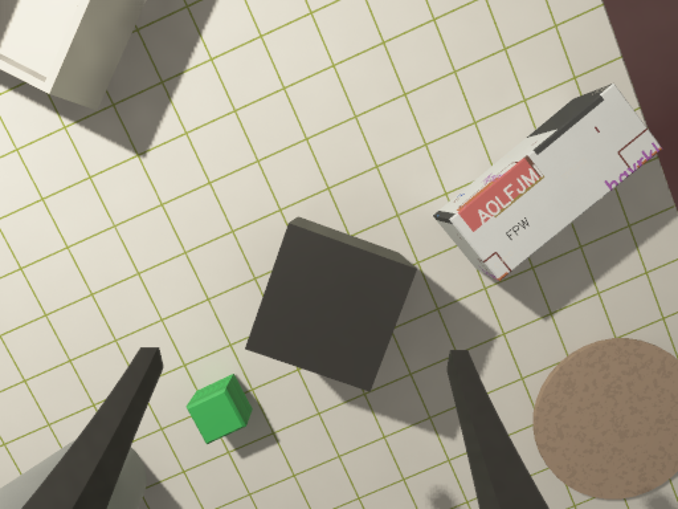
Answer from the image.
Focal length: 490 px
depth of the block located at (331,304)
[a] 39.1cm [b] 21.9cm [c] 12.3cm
b
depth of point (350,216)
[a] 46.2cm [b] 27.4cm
b
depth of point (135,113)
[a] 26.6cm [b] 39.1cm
a
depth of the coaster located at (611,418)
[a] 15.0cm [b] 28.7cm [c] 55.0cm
b
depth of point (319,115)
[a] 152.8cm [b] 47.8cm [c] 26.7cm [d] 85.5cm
c
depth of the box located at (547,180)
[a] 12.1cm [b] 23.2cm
b
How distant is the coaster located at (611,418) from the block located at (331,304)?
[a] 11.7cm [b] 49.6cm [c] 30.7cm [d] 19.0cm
d
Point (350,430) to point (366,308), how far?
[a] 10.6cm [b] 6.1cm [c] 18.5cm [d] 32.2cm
a
